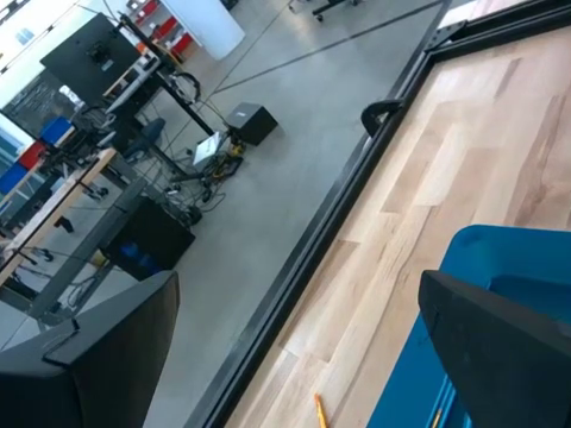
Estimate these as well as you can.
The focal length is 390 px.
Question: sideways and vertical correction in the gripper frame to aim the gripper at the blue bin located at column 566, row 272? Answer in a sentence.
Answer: The in-plane displacement from the gripper axis to the blue bin located at column 566, row 272 amounts to 24.3 cm to the right and 9.8 cm down.

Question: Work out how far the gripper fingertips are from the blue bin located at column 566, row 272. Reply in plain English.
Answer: Around 32.4 cm to the blue bin located at column 566, row 272.

